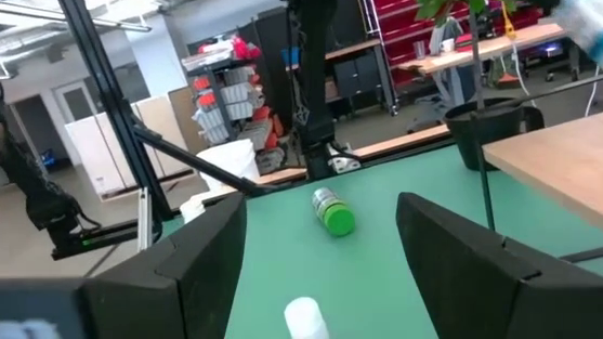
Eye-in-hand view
Question: If objects were handed over in order from the top of the image to the bottom, which of the labelled white bottle @ x=305, y=323 or the green cap @ x=340, y=219 would be handed over first? Answer in JSON.
Answer: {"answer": "the green cap"}

Question: Compared with the green cap @ x=340, y=219, does the labelled white bottle @ x=305, y=323 need the focus ring turned more toward minimum focus? Answer in JSON.
Answer: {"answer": "yes"}

Question: Measuring the green cap @ x=340, y=219's sideways offset from the gripper along the camera's left-to-right axis, is it negative or positive? Answer in JSON.
Answer: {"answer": "positive"}

